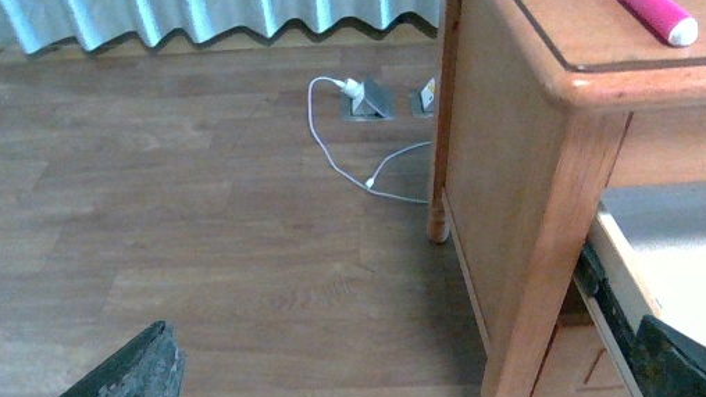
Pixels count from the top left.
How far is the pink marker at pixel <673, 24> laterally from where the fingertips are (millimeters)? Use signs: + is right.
174

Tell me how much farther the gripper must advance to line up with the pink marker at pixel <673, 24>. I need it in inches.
9.7

